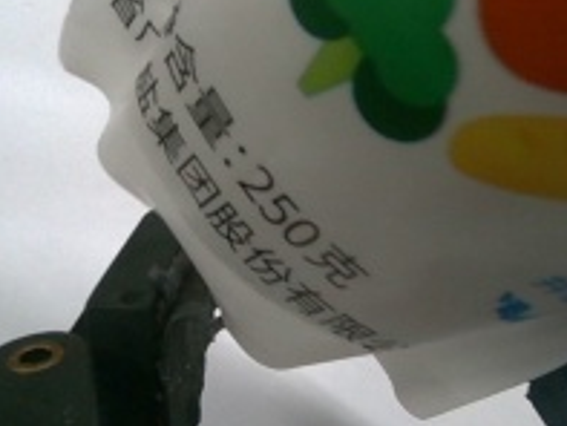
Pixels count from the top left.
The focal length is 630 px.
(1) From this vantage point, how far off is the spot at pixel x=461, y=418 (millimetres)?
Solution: Around 137 millimetres
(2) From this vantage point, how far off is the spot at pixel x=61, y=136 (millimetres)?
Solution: Around 203 millimetres
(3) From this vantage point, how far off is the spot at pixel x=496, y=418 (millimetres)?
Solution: Around 137 millimetres
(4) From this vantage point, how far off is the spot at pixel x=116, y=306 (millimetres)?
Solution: Around 74 millimetres
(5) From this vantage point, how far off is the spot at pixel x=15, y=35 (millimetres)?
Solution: Around 248 millimetres
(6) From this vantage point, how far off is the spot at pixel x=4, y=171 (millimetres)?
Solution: Around 190 millimetres
